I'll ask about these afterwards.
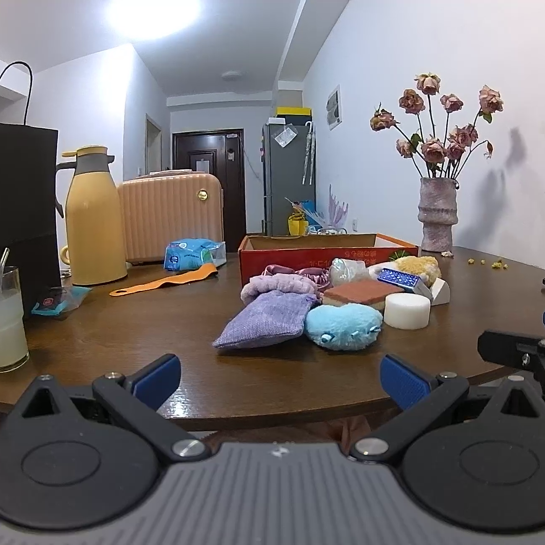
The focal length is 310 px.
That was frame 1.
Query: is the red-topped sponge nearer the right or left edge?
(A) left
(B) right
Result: B
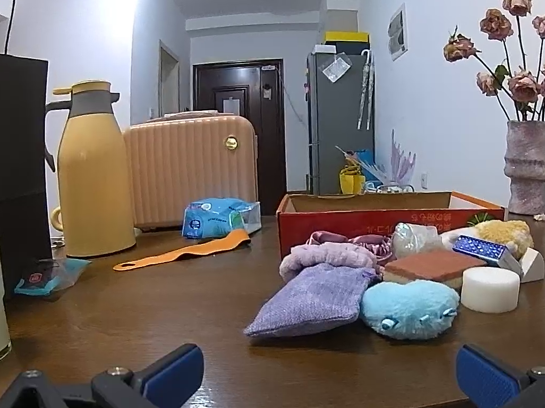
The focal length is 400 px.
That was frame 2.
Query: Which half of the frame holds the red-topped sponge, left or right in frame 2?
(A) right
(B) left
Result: A
